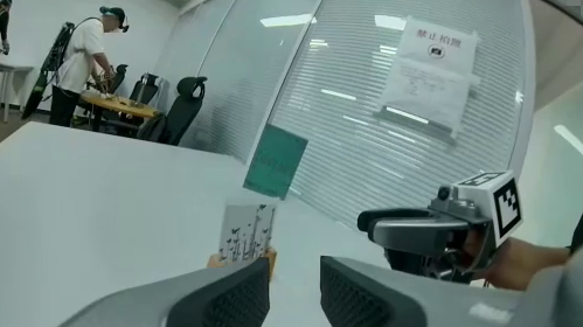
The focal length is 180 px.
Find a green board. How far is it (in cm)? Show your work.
Location: (280, 150)
Opposite edges: (255, 155), (295, 170)
Size in pixels = √((295 − 255)² + (170 − 155)²) = 43 px
Real size ≈ 16.1 cm
Distance = focal length × real size ÷ size in pixels = 180 × 16.1 ÷ 43 = 67.4 cm
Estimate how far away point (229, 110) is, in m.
1.152
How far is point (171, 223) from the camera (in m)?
0.303
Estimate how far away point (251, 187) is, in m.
0.648
